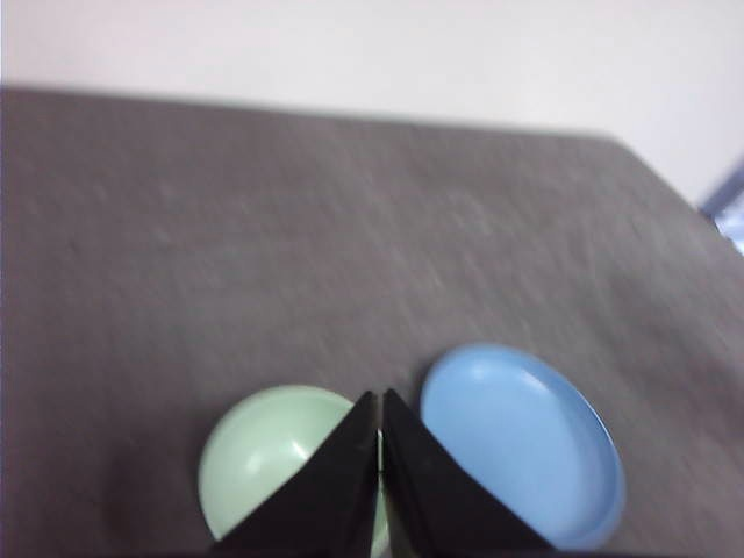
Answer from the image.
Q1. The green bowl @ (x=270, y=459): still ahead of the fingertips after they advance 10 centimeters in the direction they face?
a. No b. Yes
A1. b.

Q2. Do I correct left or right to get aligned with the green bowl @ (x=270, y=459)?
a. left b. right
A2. a.

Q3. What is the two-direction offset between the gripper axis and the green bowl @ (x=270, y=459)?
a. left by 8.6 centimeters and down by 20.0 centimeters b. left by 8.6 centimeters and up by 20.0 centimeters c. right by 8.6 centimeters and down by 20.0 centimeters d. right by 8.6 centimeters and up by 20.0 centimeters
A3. a.

